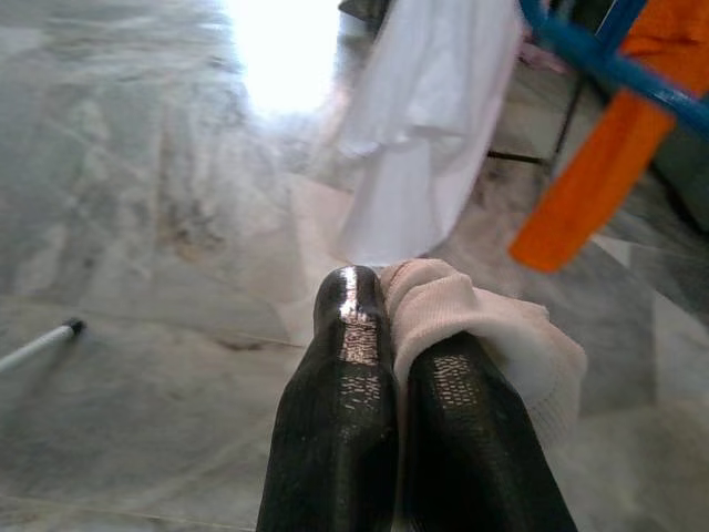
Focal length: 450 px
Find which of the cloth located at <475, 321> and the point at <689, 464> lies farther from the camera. The point at <689, 464>
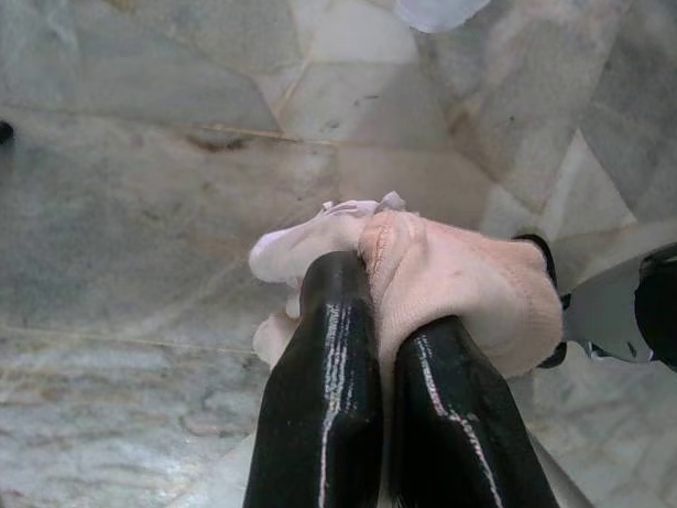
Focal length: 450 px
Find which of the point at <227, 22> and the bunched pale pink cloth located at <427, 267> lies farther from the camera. The point at <227, 22>
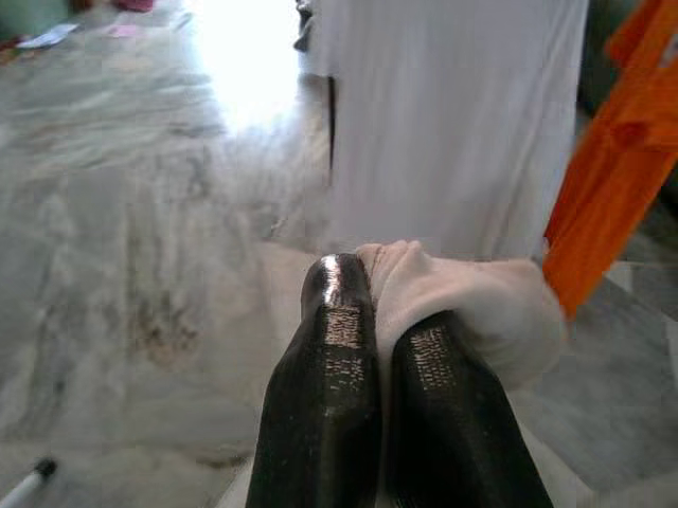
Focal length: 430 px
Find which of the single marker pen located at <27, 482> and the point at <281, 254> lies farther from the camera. The point at <281, 254>
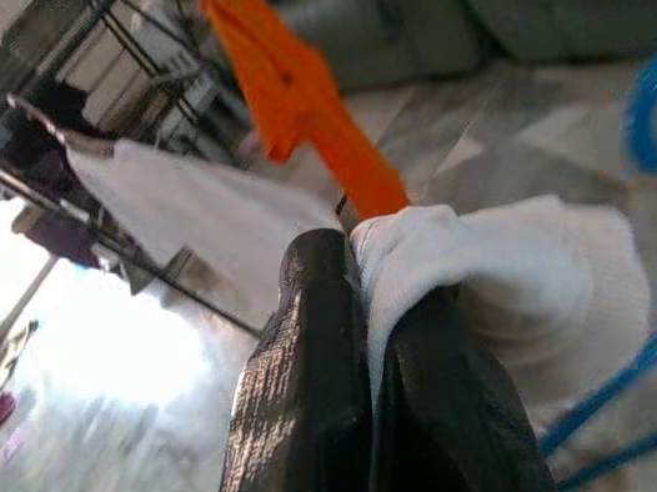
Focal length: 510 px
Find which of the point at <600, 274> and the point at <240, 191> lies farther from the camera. The point at <240, 191>
